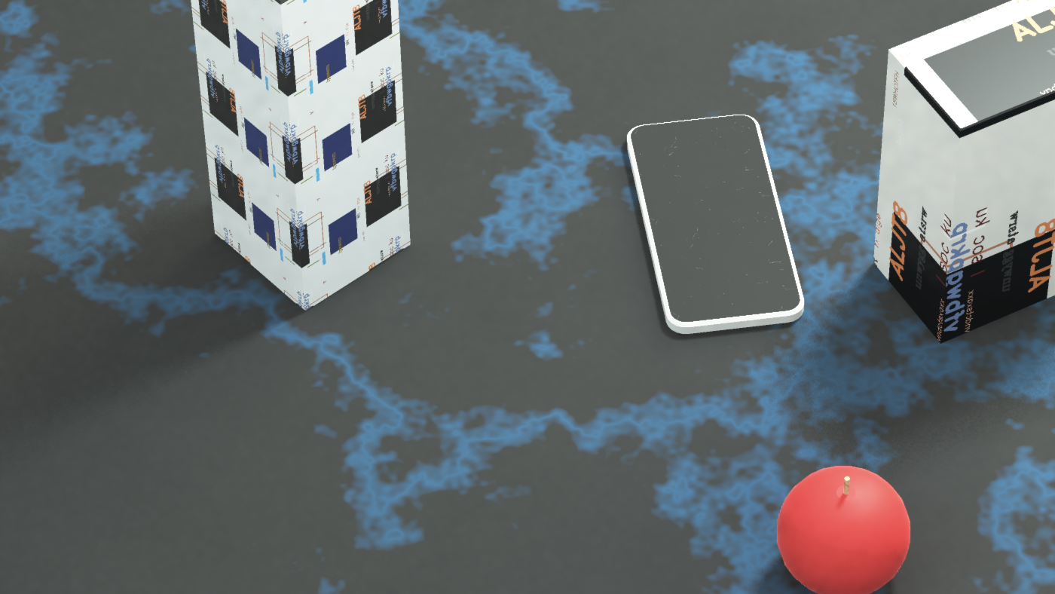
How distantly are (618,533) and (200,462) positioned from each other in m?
0.209

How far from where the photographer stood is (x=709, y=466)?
1963 mm

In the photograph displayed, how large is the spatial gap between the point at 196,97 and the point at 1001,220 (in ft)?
1.473

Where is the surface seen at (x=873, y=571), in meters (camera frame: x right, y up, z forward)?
(0.161, -0.128, 1.873)

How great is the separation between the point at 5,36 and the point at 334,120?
0.292 meters

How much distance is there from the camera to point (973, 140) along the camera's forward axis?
1915 millimetres

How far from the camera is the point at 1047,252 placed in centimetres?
200.8

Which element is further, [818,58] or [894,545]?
[818,58]

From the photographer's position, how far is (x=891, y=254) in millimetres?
2030

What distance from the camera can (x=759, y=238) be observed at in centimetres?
205.6

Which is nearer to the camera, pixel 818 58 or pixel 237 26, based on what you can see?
pixel 237 26

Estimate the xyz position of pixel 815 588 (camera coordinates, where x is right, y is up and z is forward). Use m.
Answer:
(0.135, -0.136, 1.885)

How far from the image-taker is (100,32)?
2179 millimetres

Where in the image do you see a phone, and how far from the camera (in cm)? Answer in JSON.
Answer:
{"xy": [714, 225], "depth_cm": 206.3}

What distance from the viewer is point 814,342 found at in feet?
6.620

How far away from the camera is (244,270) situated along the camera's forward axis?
2.057m

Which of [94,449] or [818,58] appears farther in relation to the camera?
[818,58]

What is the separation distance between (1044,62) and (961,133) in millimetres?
62
